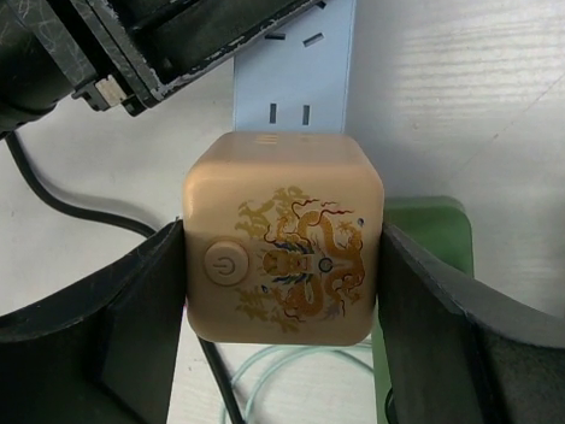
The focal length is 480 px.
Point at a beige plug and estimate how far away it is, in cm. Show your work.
Pixel: (283, 208)
Endpoints: (186, 235), (379, 240)
Span in pixels = √((379 - 186)² + (240 - 235)²) = 193 px
Real span ≈ 5.3 cm
Depth = focal length · real span / span in pixels = 480 · 5.3 / 193 = 13.2 cm
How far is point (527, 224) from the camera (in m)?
0.21
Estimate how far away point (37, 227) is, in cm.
33.5
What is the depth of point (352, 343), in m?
0.14
